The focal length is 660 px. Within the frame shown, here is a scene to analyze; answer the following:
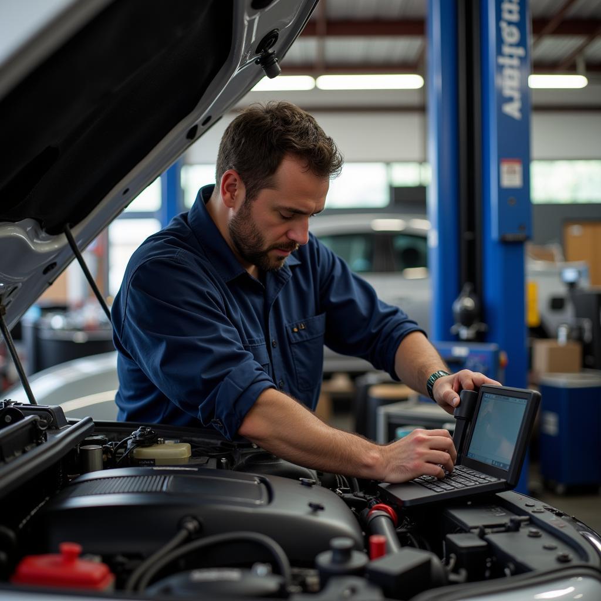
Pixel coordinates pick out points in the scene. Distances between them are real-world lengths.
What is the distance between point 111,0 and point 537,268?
15.7 ft

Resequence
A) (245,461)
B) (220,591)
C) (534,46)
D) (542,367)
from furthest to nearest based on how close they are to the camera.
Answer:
1. (534,46)
2. (542,367)
3. (245,461)
4. (220,591)

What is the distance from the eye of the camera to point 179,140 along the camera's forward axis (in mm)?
1484

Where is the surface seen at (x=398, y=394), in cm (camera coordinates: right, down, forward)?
(57, 54, 378)

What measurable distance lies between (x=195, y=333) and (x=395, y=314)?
0.75 meters

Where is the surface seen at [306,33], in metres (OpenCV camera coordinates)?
(0.08, -3.65, 9.00)

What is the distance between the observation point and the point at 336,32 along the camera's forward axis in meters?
8.82

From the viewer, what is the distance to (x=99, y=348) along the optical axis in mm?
4918

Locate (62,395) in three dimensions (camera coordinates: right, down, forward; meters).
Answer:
(-0.87, 0.35, 2.41)

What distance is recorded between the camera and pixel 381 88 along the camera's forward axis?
34.3ft

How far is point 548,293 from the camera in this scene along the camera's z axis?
4.95 m

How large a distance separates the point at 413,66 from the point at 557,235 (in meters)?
3.89

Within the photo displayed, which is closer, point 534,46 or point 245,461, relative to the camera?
point 245,461

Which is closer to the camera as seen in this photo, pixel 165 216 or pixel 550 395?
pixel 550 395

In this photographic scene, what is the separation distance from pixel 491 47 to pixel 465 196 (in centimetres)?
75

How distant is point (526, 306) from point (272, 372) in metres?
2.11

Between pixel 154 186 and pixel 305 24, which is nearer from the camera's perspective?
pixel 305 24

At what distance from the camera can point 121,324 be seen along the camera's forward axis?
1478mm

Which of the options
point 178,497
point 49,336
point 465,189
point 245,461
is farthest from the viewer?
point 49,336

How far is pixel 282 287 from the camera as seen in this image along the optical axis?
1700mm

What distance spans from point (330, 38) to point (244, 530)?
29.1ft

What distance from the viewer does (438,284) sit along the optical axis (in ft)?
11.6

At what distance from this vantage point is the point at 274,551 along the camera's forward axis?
0.77 m
